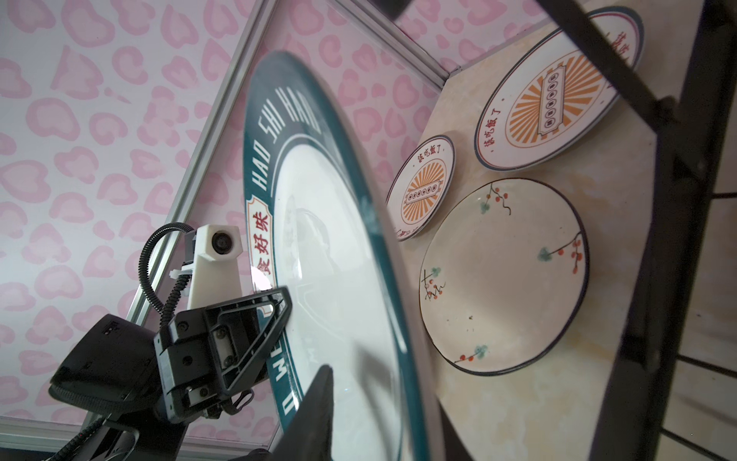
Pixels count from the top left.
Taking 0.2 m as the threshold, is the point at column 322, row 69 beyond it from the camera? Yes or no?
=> Yes
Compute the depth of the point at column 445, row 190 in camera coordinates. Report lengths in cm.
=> 41.4 cm
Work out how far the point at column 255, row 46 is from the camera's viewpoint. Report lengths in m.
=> 0.496 m
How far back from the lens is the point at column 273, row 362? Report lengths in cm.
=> 19.4 cm
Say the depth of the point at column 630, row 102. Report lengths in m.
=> 0.109 m
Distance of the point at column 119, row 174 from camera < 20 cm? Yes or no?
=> No
